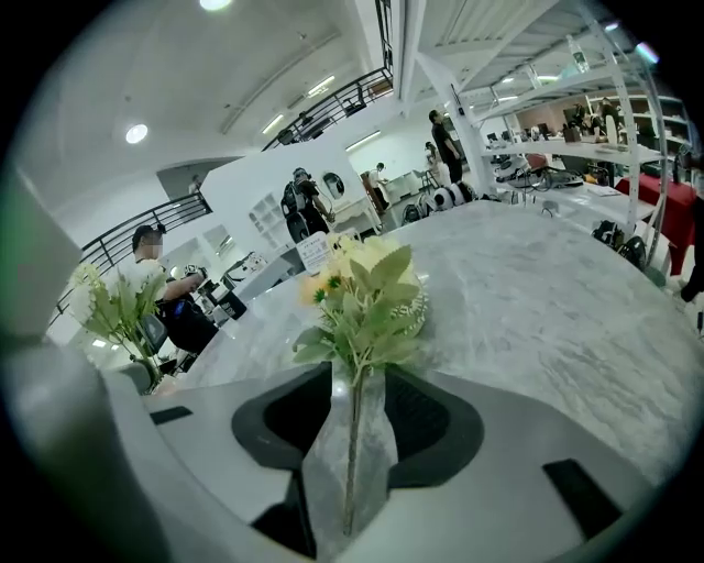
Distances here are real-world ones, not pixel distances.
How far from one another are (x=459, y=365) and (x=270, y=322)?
1.436 ft

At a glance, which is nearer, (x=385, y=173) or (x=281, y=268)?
(x=281, y=268)

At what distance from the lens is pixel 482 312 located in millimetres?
154

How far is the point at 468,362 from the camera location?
12.5cm

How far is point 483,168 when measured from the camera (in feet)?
5.439

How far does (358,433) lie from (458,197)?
9.236ft

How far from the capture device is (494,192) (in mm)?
1753

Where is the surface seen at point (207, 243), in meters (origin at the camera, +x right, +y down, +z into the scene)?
(-3.816, -1.029, 3.362)

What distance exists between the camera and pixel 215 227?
342.5cm

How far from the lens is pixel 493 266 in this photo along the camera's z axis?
0.192m

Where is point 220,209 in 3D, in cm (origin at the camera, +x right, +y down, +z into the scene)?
(-332.3, -182.1, 320.8)

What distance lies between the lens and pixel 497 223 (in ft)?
0.856

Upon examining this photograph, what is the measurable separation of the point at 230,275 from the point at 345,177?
128.03 inches

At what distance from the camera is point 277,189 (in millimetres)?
3095

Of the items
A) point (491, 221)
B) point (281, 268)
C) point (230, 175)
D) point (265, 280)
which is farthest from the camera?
point (230, 175)

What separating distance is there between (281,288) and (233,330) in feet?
0.809

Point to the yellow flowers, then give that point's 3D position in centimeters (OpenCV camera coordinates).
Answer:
(369, 288), at (1.2, 0.5, 14.7)

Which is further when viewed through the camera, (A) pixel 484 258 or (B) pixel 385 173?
(B) pixel 385 173
